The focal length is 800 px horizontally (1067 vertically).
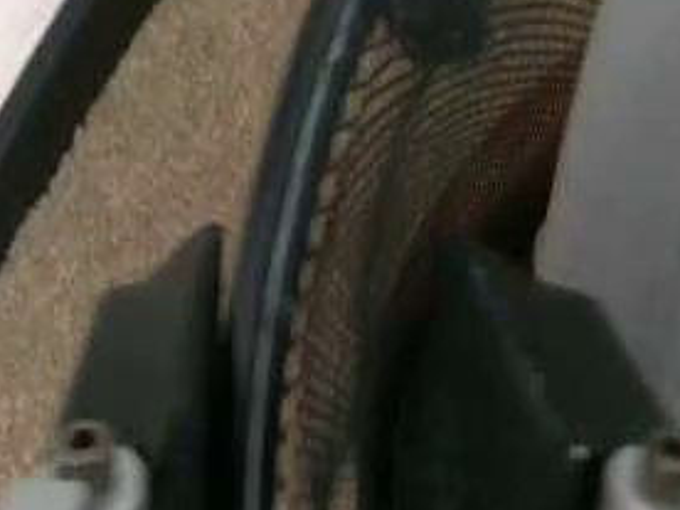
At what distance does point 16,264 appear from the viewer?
1.218ft

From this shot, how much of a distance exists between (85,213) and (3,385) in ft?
0.237

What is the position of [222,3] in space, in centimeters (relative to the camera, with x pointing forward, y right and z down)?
(38.6, -5.7, -9.1)

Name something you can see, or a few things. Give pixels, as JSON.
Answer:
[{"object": "trash bin", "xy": [333, 183]}]

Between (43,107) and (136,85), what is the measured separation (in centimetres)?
5.1

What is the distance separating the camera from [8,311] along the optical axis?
368 mm

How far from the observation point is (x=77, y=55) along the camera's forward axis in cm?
35.0

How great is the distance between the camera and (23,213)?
1.210 ft

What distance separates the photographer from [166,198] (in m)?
0.376

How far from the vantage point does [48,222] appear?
37.4cm

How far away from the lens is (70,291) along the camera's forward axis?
37.0cm

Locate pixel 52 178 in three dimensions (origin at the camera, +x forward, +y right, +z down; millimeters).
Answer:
(376, -139, -28)

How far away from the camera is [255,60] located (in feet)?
1.256
